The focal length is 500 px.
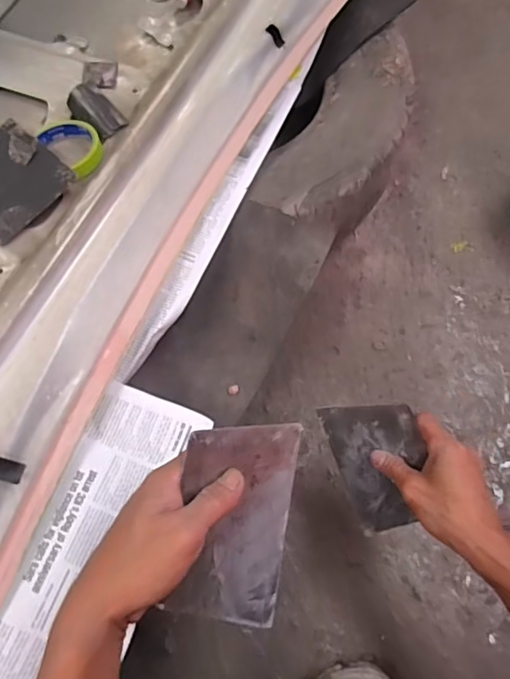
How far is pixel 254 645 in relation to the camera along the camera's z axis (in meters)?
0.593

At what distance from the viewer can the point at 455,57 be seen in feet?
3.176

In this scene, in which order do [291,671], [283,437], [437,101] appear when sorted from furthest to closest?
[437,101]
[291,671]
[283,437]

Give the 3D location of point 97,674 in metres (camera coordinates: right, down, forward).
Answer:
(-0.091, 0.192, 0.298)

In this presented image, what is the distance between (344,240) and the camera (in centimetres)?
80.7

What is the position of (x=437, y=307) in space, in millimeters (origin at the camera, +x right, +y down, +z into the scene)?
(278, -50, 766)

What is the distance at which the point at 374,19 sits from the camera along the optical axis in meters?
0.736

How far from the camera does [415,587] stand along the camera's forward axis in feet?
2.027

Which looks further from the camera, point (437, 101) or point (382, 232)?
point (437, 101)

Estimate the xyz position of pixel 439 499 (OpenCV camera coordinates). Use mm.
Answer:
(161, 139, 452)

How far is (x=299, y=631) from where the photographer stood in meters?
0.594

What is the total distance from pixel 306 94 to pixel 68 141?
14.16 inches

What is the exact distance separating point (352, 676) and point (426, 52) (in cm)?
107.0

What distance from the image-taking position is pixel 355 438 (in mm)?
533

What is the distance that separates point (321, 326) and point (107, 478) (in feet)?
1.271

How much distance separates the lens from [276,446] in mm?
389

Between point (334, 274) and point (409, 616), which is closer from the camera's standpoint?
point (409, 616)

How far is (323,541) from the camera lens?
0.634 m

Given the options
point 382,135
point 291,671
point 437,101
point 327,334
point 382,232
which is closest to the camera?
point 291,671

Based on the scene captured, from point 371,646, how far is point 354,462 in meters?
0.227

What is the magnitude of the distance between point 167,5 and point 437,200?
529 millimetres

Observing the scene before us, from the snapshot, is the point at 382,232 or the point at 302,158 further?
the point at 382,232

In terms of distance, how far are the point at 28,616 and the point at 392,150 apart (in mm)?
661
